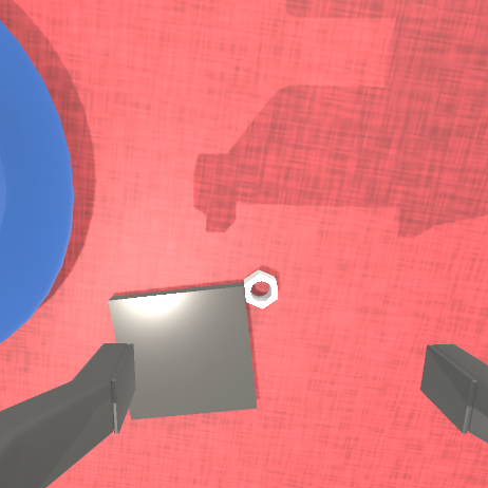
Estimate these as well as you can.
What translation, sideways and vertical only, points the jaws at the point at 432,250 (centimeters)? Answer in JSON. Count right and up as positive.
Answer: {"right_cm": 11.2, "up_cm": 1.7}
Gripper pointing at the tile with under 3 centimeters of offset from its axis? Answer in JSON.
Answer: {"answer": false}
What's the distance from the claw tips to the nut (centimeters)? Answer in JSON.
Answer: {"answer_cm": 10.3}
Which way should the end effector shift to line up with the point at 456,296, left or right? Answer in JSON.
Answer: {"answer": "right"}
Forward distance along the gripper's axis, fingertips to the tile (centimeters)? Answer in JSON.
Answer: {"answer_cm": 10.1}
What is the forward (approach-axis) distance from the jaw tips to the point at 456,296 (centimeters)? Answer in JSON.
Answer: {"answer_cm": 10.3}
